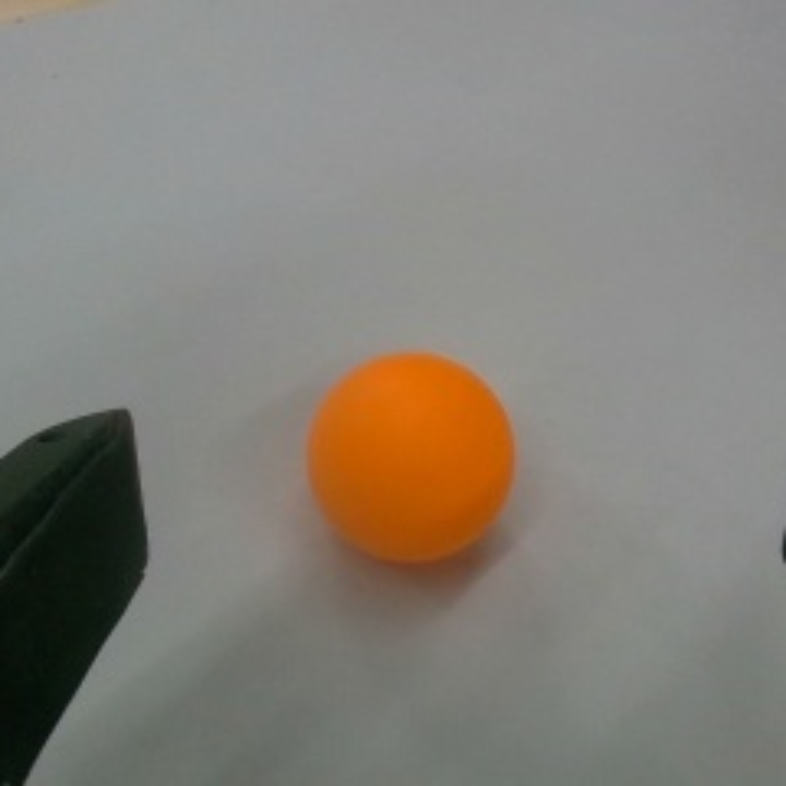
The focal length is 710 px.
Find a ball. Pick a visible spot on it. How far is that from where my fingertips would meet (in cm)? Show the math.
Where the fingertips would meet: pixel (454, 440), depth ≈ 11.4 cm
Ball: pixel (411, 456), depth ≈ 12.2 cm
Ahead = object depth - fingertip depth = 12.2 - 11.4 = 0.8 cm
Right of the fingertips ≈ -0.7 cm
Down from the fingertips ≈ 0.3 cm
Distance = √(ahead² + right² + down²) = √(0.8² + (-0.7)² + 0.3²) = 1.1 cm
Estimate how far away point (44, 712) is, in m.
0.07
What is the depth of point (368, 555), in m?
0.15
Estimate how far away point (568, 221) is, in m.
0.22
